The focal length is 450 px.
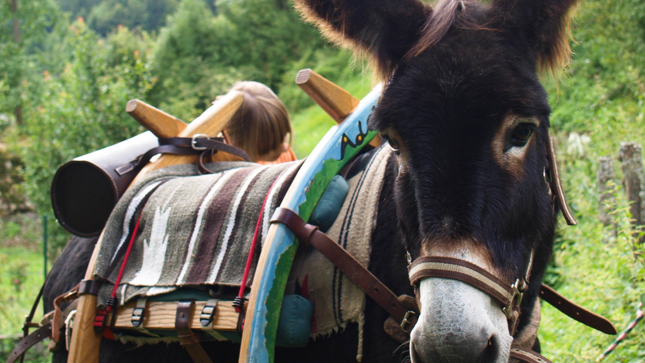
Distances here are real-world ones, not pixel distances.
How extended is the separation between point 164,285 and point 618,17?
9649 millimetres

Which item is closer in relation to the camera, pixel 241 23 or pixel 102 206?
pixel 102 206

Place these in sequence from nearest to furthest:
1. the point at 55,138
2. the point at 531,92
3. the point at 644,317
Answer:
1. the point at 531,92
2. the point at 644,317
3. the point at 55,138

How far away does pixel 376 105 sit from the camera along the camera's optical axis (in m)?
1.56

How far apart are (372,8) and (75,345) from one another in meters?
1.88

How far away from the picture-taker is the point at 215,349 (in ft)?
6.46

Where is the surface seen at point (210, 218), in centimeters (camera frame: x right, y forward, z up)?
(-49, 195, -16)

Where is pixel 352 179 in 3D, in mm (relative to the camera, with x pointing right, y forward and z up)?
(124, 1853, 8)

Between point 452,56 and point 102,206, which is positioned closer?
point 452,56

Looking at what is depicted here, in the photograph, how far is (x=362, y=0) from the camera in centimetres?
157

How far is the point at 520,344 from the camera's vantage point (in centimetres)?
158

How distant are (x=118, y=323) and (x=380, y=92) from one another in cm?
151

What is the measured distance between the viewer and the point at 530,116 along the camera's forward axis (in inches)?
52.3

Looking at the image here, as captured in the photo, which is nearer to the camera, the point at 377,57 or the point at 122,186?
the point at 377,57

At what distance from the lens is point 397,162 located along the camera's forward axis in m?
1.57

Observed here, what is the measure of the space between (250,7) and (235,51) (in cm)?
495

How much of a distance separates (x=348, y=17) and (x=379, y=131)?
1.54 ft

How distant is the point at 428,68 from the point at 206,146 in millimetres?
1557

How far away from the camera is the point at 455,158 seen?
4.11 ft

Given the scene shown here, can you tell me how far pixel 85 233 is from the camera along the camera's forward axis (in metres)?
2.41

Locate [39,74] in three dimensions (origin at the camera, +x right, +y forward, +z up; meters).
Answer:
(-17.09, 27.19, 6.46)

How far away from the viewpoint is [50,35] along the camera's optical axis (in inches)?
1113

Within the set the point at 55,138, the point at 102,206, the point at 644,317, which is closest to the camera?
the point at 102,206
